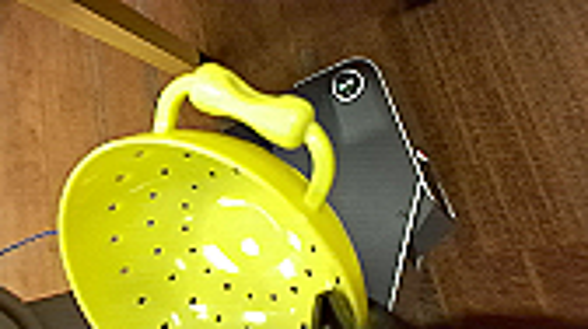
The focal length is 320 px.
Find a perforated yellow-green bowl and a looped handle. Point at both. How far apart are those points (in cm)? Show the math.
Perforated yellow-green bowl: at (204, 243), depth ≈ 16.1 cm
Looped handle: at (278, 117), depth ≈ 12.8 cm
Difference across the image ≈ 7.1 cm
Depth difference = 16.1 - 12.8 = 3.3 cm
Distance = √(difference across the image² + depth difference²) = √(7.1² + 3.3²) = 7.8 cm
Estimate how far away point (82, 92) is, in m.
1.394
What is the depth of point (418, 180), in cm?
45.4
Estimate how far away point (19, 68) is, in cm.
166.5
